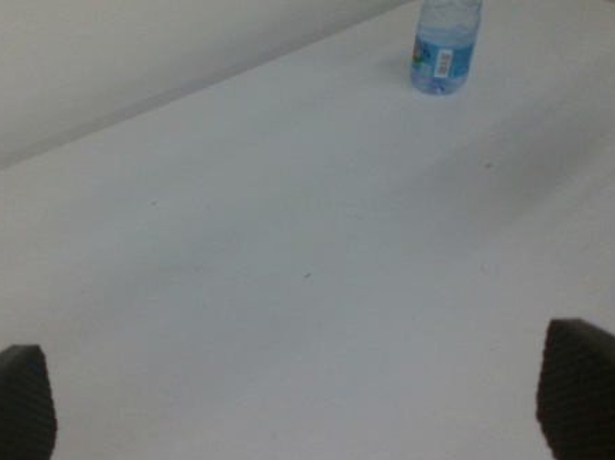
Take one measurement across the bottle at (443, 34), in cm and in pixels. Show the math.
Physical size ≈ 6.4 cm
Edges: (417, 29), (475, 40)
Size in the image = √((475 - 417)² + (40 - 29)²) = 59 px
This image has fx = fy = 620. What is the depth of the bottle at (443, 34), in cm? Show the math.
Depth = focal length × physical size / size in the image = 620 × 6.4 / 59 = 67.3 cm
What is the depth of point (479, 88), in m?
0.717
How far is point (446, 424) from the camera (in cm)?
42.6
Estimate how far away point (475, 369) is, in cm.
45.6
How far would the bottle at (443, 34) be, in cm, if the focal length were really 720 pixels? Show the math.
Depth = focal length × physical size / size in the image = 720 × 6.4 / 59 = 78.1 cm
